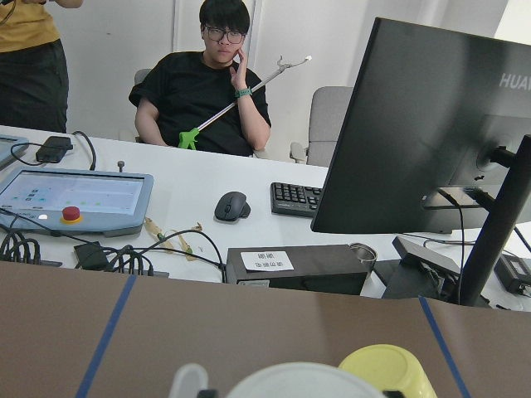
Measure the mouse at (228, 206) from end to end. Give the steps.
Actual size ≈ 7.4 cm
Endpoints: (216, 206), (249, 206)
Size in the image = 249 - 216 = 33 px
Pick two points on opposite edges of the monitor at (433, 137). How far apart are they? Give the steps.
Actual size ≈ 31.1 cm
Endpoints: (404, 231), (466, 34)
Size in the image = √((466 - 404)² + (231 - 34)²) = 207 px
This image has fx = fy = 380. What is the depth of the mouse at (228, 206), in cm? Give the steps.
Distance from the camera = focal length × actual size / size in the image = 380 × 7.4 / 33 = 85.2 cm
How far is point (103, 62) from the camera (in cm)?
215.8
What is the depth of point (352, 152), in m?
0.530
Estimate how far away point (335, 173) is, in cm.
54.5
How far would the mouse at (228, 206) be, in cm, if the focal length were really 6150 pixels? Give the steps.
Distance from the camera = focal length × actual size / size in the image = 6150 × 7.4 / 33 = 1379.1 cm
